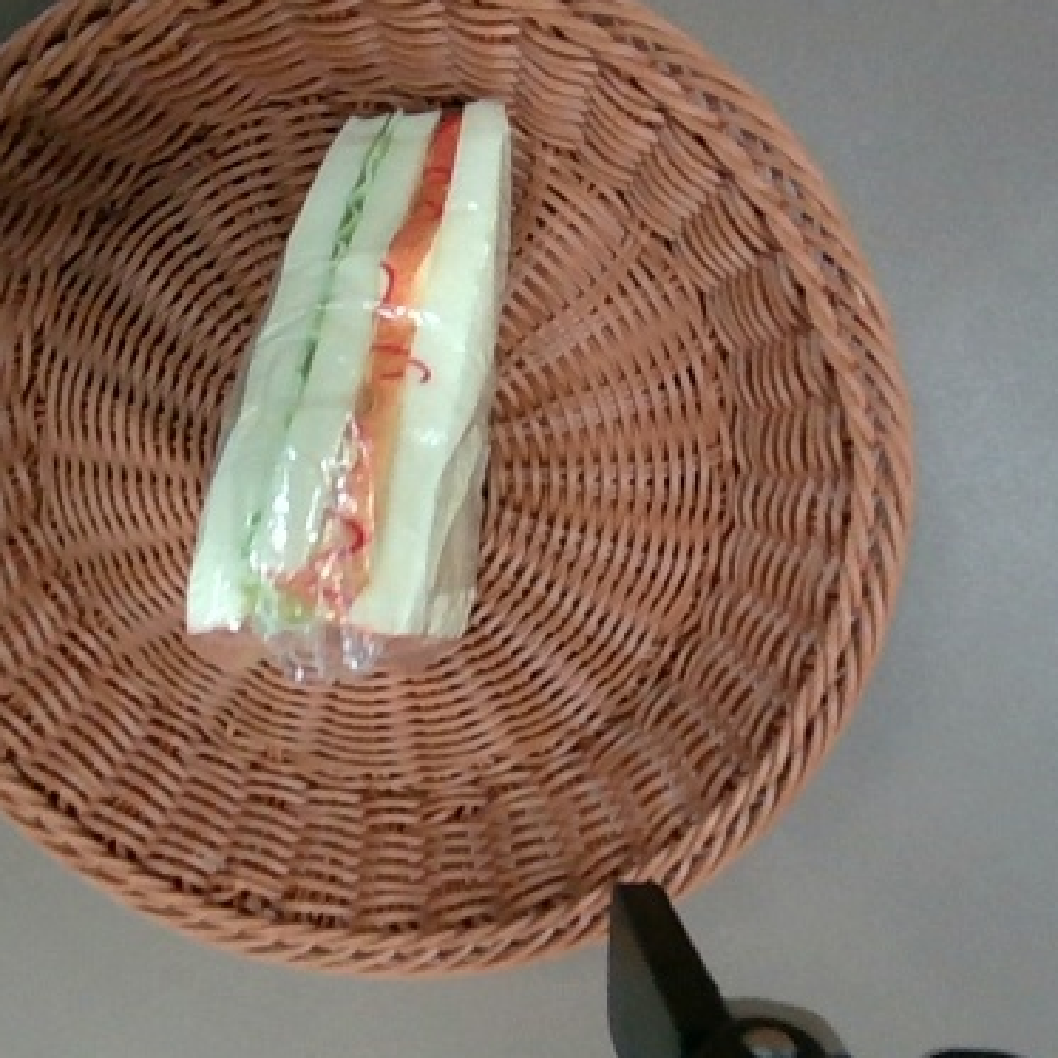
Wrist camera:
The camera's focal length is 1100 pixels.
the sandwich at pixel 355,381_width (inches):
2.2
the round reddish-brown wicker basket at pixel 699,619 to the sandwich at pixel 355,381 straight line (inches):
6.0
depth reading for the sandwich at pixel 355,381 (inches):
9.4
